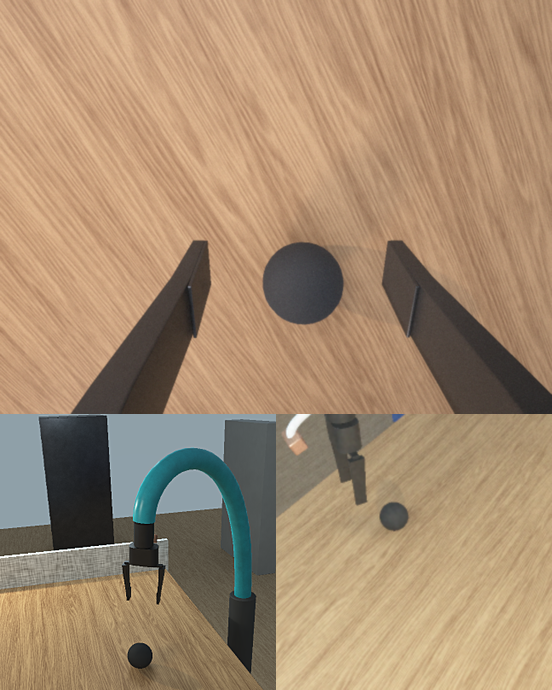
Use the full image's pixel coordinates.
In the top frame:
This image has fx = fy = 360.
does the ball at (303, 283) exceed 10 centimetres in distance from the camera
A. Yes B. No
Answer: A
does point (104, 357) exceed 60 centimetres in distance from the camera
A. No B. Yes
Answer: A
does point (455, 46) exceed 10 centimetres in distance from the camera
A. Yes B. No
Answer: A
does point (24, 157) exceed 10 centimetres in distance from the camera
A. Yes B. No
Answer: A
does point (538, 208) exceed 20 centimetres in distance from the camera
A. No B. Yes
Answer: B
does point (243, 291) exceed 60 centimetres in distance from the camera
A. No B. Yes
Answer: A
